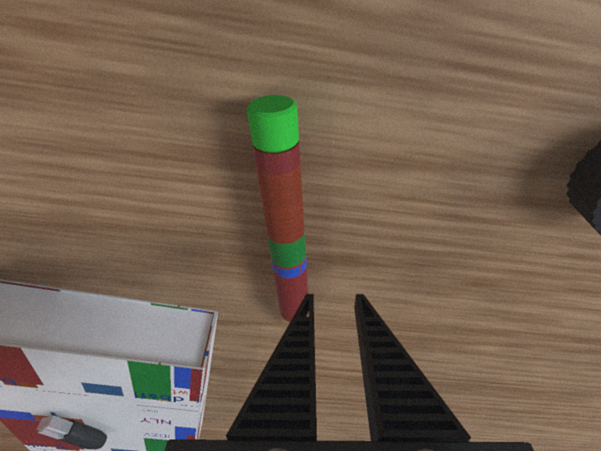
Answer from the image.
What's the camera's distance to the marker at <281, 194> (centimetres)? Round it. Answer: approx. 12 cm
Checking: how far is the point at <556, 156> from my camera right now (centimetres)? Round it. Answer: approx. 13 cm
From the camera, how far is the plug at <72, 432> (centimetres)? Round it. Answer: approx. 22 cm
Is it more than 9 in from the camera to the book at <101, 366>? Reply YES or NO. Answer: NO
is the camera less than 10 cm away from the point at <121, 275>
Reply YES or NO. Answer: NO
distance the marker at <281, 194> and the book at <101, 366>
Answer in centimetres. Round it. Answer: approx. 14 cm
